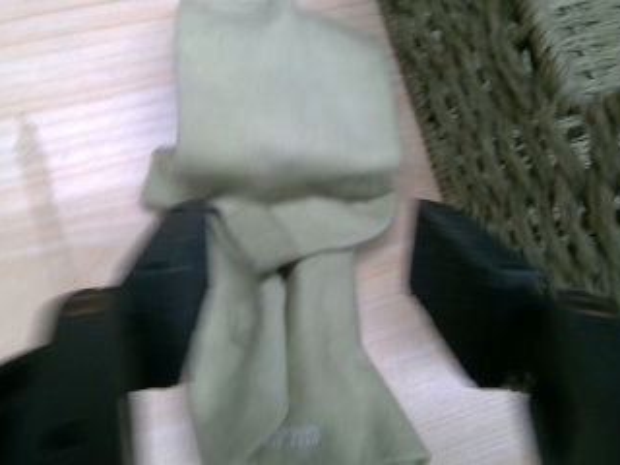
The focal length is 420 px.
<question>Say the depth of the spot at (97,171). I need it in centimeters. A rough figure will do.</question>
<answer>16 cm</answer>
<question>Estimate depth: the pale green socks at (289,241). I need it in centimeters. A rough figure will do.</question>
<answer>16 cm</answer>
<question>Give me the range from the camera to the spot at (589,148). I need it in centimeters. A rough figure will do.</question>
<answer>11 cm</answer>
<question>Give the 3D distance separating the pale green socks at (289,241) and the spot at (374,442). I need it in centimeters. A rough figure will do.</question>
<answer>8 cm</answer>
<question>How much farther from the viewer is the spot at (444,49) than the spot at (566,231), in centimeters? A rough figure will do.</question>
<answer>3 cm</answer>
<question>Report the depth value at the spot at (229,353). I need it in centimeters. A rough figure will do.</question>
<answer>14 cm</answer>
